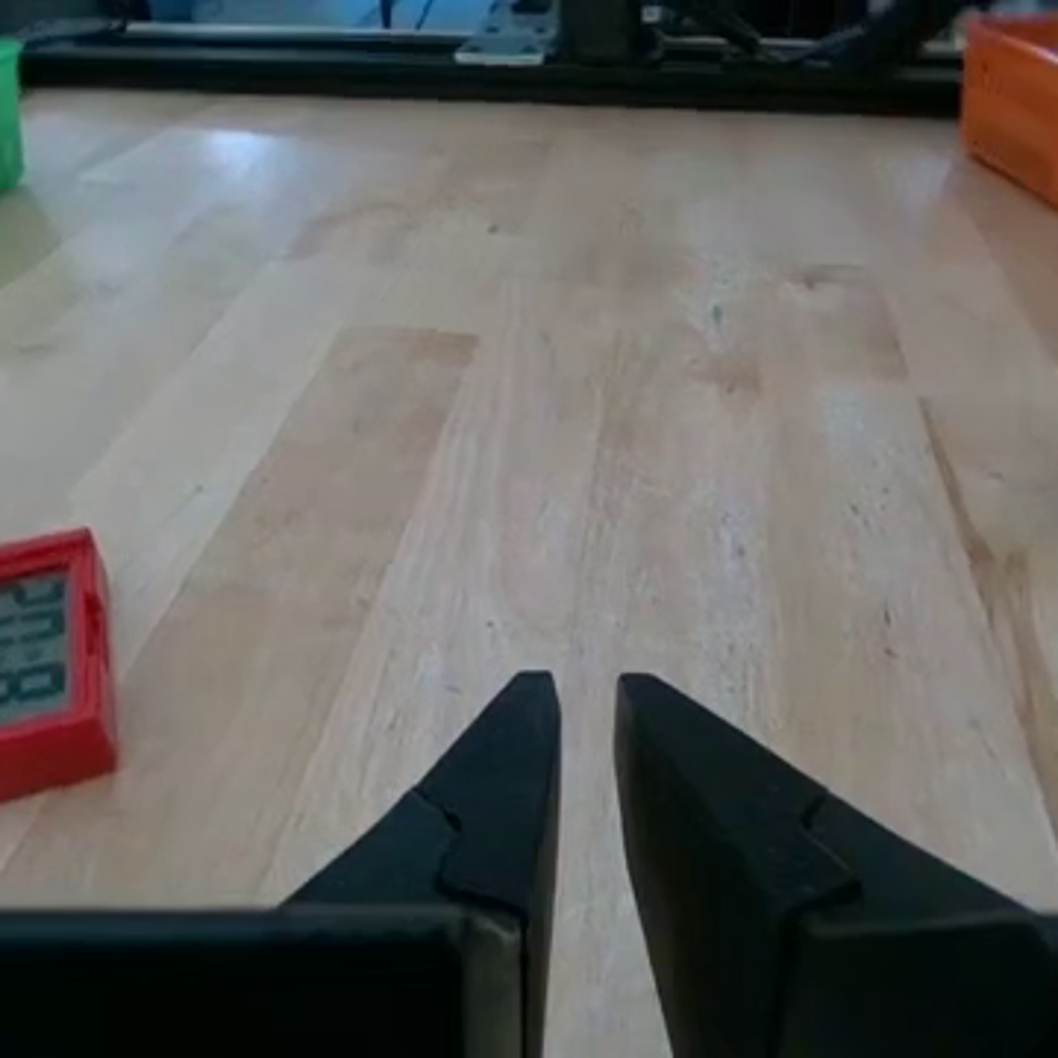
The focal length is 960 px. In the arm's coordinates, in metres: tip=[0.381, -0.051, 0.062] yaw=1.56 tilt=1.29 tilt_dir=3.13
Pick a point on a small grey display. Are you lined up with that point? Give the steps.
Small grey display: pixel (10, 671)
Where the gripper would land, going straight down: (556, 999)
Error right in the image ≈ -0.106 m
Error up in the image ≈ 0.059 m
Image right, in the arm's axes = (cos(yaw), sin(yaw)) = (cos(1.56), sin(1.56)) = (0.011, 1.000)
Image up, in the arm's axes = (-sin(yaw), cos(yaw)) = (-1.000, 0.011)
Move = error right × image right + error up × image up = -0.106 × (0.011, 1.000) + 0.059 × (-1.000, 0.011) = (-0.060, -0.105) m
New position = tip + move = (0.381, -0.051) + (-0.060, -0.105) = (0.321, -0.156) m
Length of the move = √((-0.060)² + (-0.105)²) = 0.121 m
Lined up (within 0.02 m)? 0.121 ≥ 0.02, so no
